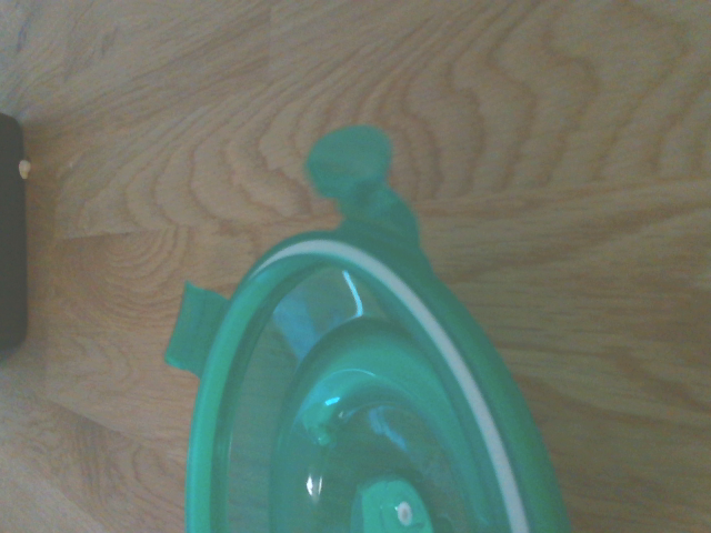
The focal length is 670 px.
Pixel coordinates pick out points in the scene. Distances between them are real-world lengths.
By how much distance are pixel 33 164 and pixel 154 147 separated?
201mm

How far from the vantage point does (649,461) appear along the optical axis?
13.7 centimetres

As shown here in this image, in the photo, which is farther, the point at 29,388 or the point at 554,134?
the point at 29,388

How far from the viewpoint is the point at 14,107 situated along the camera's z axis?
1.714 ft

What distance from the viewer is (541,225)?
15.8cm

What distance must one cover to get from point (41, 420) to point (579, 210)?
401 millimetres

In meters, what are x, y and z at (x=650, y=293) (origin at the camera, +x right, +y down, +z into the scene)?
(0.060, 0.007, 0.138)

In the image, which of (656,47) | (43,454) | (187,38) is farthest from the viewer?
(43,454)

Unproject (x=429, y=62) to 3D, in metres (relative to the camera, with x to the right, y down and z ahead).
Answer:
(0.020, -0.055, 0.187)

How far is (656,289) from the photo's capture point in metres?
0.14

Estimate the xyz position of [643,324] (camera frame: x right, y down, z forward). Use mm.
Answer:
(59, 13, 139)

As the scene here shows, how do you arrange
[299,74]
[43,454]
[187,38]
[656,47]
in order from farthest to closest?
[43,454], [187,38], [299,74], [656,47]

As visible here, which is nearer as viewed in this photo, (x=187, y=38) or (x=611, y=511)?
(x=611, y=511)

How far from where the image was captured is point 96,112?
0.39 m

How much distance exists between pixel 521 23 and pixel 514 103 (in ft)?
0.06

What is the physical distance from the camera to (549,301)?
0.511 ft

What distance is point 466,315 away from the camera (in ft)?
0.56

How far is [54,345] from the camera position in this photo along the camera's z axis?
42.6cm

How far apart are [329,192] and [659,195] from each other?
109 millimetres

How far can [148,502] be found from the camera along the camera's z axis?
1.036 feet

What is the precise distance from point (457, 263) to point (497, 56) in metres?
0.05

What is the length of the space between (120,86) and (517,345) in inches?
11.08

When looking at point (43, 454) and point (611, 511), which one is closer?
point (611, 511)
